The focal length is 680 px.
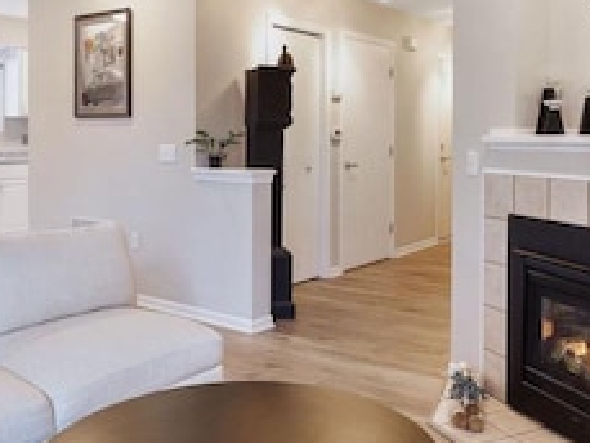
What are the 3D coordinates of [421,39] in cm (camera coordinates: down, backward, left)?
(-192, -693, -132)

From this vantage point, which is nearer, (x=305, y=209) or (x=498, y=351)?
(x=498, y=351)

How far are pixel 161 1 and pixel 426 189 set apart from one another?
12.5ft

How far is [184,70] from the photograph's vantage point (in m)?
4.33

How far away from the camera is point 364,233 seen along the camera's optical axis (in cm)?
629

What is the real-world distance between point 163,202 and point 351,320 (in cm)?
148

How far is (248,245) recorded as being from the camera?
4.23m

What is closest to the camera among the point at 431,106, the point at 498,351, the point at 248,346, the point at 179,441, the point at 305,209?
the point at 179,441

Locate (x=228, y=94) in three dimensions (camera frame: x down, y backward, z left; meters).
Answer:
(-0.89, -4.58, 0.46)

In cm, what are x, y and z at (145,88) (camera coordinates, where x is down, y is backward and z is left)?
(-93, -457, 102)

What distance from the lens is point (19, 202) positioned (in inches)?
268

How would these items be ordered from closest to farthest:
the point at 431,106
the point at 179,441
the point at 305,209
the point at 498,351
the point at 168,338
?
the point at 179,441, the point at 168,338, the point at 498,351, the point at 305,209, the point at 431,106

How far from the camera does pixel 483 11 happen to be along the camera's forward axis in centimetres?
304

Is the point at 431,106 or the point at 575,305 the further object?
the point at 431,106

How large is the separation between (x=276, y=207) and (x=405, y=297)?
3.89ft

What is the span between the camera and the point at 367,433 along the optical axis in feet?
5.45

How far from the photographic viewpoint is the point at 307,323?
14.7 feet

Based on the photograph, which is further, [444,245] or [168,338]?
[444,245]

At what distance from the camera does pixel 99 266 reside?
284 cm

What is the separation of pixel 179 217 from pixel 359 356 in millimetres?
1537

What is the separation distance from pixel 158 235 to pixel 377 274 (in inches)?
83.2

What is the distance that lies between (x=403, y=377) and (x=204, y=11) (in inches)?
101

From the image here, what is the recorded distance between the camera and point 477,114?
3.13m
